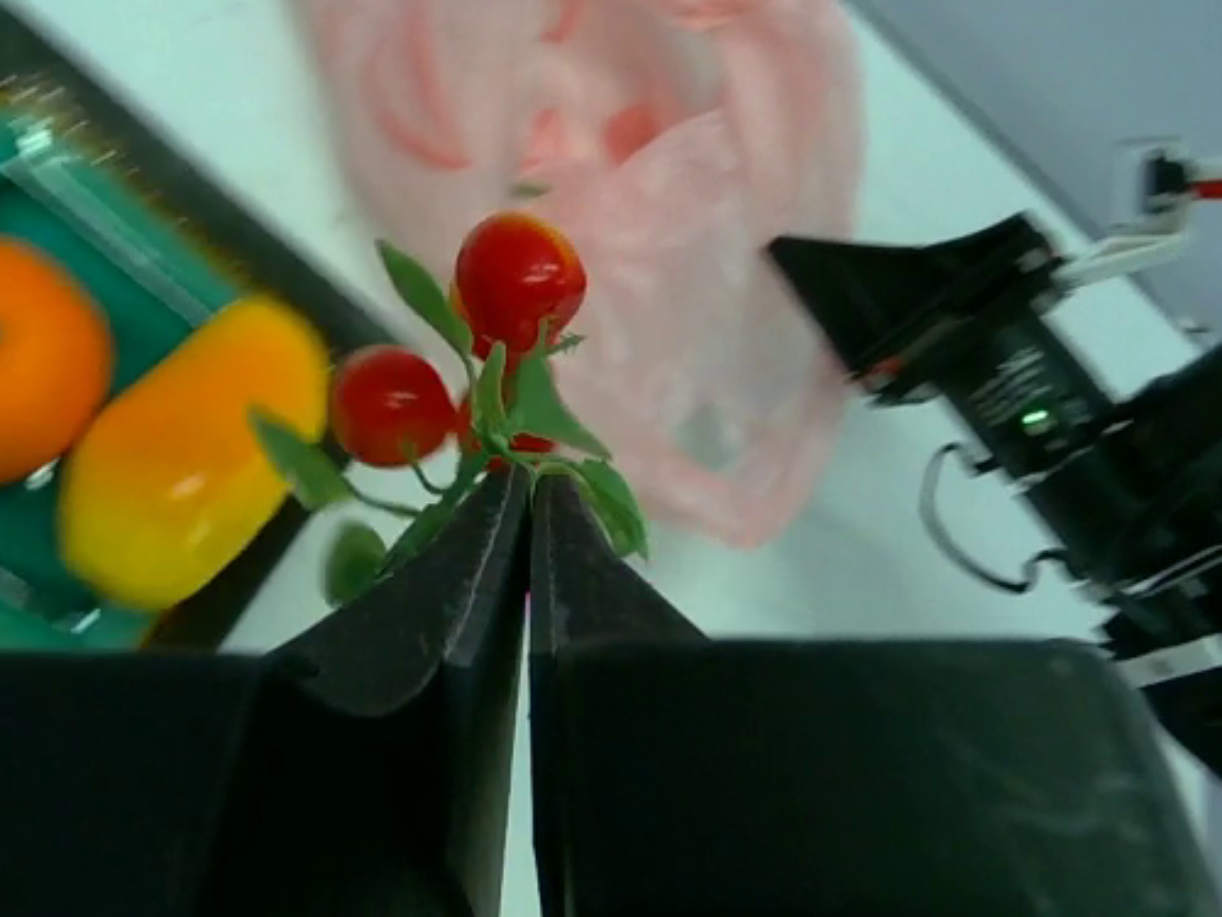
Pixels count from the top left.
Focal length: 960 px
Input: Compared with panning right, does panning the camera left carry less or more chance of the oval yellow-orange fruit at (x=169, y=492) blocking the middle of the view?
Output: More.
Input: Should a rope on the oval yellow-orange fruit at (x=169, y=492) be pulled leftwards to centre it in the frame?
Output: No.
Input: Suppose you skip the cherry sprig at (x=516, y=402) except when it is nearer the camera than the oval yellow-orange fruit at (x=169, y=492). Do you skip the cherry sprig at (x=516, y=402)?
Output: No.
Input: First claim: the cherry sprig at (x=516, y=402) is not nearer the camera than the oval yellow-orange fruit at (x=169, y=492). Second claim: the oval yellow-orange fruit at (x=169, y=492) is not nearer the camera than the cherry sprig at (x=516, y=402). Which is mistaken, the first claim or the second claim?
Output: The first claim.
